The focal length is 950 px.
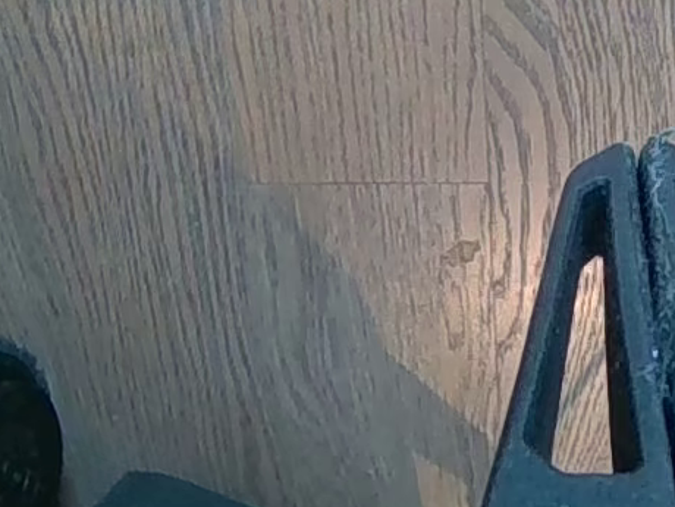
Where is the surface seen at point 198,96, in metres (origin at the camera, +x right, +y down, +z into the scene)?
(-0.065, -0.078, 0.492)

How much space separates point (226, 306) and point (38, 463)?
0.133m

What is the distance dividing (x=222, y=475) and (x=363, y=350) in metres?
0.128

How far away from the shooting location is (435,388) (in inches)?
21.14

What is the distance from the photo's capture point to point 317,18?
1.505 ft

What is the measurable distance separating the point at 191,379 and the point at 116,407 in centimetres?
5.1

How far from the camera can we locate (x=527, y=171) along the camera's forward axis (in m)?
0.466

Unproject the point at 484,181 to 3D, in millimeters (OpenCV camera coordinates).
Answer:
(75, -36, 474)

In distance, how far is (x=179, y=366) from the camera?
1.870 ft

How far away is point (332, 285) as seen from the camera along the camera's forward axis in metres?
0.523

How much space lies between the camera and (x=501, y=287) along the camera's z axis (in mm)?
499

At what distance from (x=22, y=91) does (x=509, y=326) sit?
27.2 cm

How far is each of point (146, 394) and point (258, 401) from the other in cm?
6.5

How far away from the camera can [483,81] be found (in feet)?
1.481

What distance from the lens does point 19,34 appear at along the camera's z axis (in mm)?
499

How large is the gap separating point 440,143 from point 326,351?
0.142 metres

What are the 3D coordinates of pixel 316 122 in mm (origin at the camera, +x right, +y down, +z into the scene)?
(-9, -65, 483)

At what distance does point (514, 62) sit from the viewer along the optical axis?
443 mm
